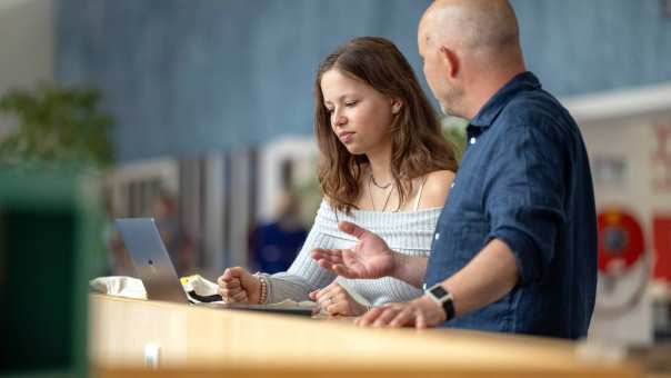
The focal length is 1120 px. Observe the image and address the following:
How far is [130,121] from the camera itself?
49.7ft

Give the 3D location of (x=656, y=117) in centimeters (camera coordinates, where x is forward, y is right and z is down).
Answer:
(812, 231, -52)

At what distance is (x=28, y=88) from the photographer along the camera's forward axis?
16172 mm

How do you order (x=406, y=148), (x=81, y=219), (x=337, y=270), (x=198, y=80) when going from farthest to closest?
(x=198, y=80) > (x=406, y=148) > (x=337, y=270) > (x=81, y=219)

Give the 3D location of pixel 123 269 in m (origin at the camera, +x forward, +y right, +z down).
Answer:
(8.70, -1.64, 0.62)

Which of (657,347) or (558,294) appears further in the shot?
(657,347)

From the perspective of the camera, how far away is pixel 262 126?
12.4m

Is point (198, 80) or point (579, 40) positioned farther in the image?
point (198, 80)

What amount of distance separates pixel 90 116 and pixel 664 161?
7.34m

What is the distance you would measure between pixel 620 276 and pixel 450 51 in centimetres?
672

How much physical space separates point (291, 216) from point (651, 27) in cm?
374

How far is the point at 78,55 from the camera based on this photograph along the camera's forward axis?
651 inches

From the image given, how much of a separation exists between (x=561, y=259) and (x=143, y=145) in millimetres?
12985

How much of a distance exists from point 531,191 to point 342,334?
830mm

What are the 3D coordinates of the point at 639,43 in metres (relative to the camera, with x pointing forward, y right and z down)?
(8.09, 2.19, -1.04)

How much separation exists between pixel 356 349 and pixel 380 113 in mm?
1648

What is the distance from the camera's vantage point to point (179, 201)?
45.3 ft

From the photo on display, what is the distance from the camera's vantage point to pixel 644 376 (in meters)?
1.01

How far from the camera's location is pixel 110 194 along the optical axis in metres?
14.9

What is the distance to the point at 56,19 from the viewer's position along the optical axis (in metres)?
17.2

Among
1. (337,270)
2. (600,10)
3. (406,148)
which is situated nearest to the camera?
(337,270)

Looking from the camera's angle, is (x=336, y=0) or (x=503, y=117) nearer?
(x=503, y=117)

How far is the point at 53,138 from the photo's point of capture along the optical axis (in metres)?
13.0
